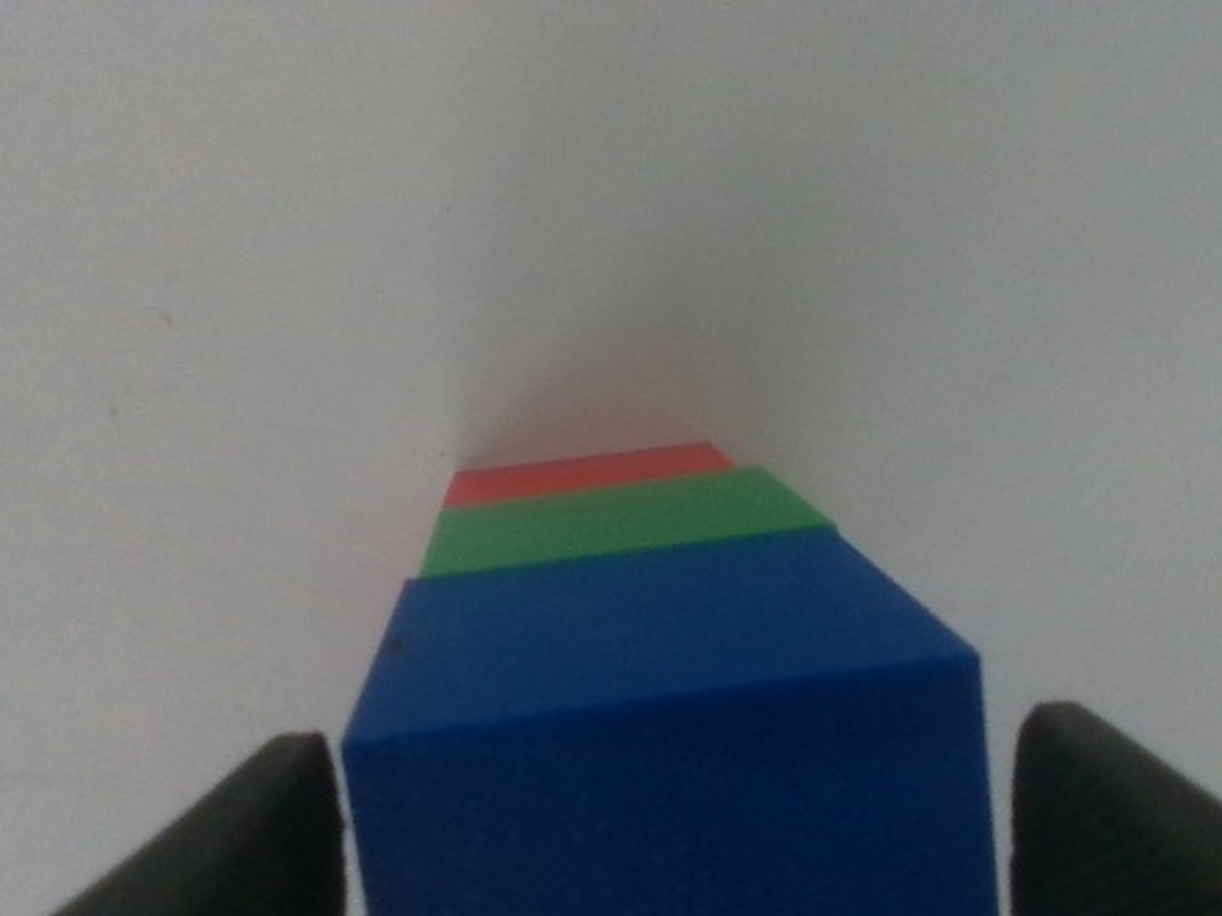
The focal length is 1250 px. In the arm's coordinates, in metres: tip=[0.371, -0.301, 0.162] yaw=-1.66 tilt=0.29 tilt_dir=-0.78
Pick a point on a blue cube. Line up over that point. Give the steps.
Blue cube: at (668, 773)
Where the gripper would land: (678, 793)
Offset right in the image ≈ -0.001 m
Offset up in the image ≈ 0.002 m
Image right, in the arm's axes = (cos(yaw), sin(yaw)) = (cos(-1.66), sin(-1.66)) = (-0.089, -0.996)
Image up, in the arm's axes = (-sin(yaw), cos(yaw)) = (0.996, -0.089)
Move = offset right · image right + offset up · image up = -0.001 · (-0.089, -0.996) + 0.002 · (0.996, -0.089) = (0.002, 0.001) m
Goal = tip + move = (0.371, -0.301) + (0.002, 0.001) = (0.373, -0.300) m
Length of the move = √(0.002² + 0.001²) = 0.002 m
Already lined up (within 0.02 m)? 0.002 < 0.02, so yes
